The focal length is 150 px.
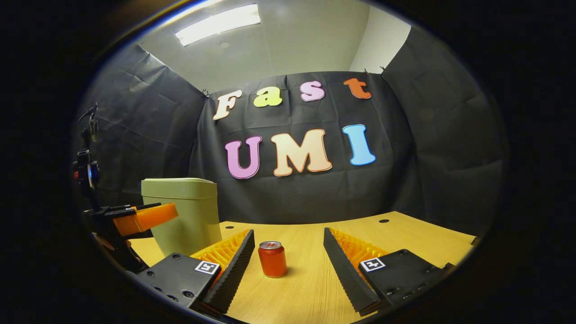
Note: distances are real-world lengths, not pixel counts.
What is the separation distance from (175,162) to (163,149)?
0.512 feet

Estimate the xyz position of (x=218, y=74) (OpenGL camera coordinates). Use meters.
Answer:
(-0.897, 1.609, -1.400)

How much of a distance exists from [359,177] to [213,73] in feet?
7.327

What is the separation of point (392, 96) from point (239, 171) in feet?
4.620

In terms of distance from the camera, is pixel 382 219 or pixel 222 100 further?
pixel 222 100

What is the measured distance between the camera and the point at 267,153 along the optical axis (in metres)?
0.962

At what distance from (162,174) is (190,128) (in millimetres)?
520

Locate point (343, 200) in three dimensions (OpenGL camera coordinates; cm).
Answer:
(35.2, -15.3, -80.9)

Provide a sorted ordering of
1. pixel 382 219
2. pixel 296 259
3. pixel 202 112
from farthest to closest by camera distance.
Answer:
pixel 202 112 → pixel 382 219 → pixel 296 259

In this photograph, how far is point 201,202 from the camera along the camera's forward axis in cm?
31.0

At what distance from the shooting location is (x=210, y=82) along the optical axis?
4.844 feet

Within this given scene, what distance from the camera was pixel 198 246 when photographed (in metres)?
0.265

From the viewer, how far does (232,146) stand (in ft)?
3.410

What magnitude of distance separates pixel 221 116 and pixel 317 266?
132.3cm

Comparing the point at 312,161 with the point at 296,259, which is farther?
the point at 312,161

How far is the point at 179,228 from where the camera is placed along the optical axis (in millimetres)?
250

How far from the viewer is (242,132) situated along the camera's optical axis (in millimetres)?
1038

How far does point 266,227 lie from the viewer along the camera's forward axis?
0.839 metres

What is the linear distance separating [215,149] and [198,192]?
882 millimetres

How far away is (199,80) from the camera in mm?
1463

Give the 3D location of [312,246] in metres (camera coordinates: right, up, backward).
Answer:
(0.115, -0.302, -0.501)

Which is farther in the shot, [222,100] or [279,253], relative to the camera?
[222,100]

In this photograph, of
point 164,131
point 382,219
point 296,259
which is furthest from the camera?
point 164,131
